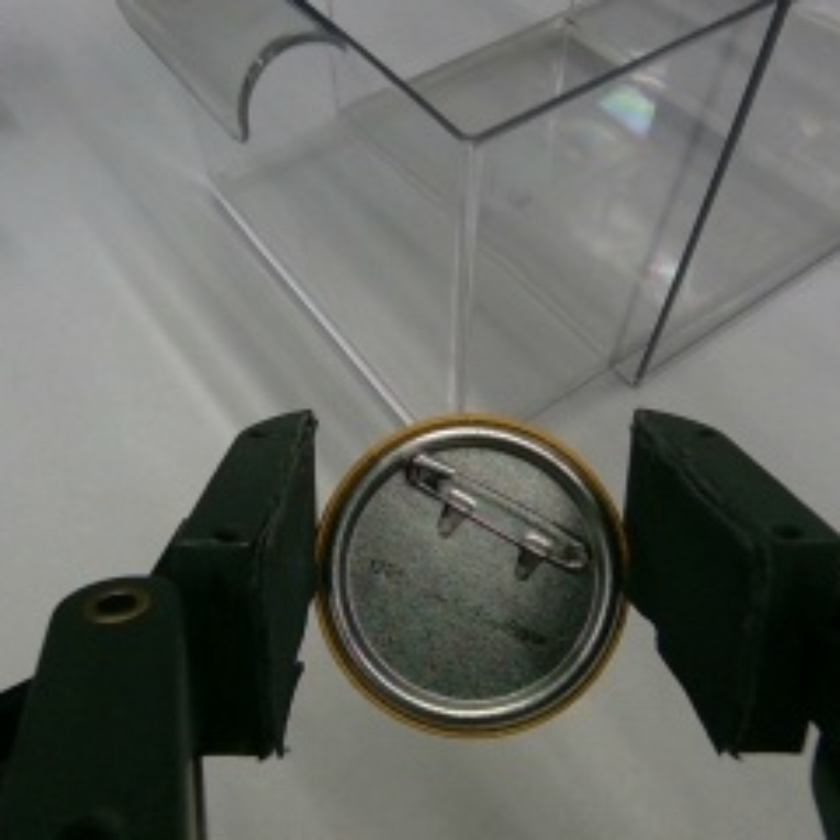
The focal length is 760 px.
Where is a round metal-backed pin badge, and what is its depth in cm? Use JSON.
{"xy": [467, 537], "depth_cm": 9.5}
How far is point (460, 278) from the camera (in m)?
0.131
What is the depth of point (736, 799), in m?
0.154
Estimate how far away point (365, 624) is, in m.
0.090
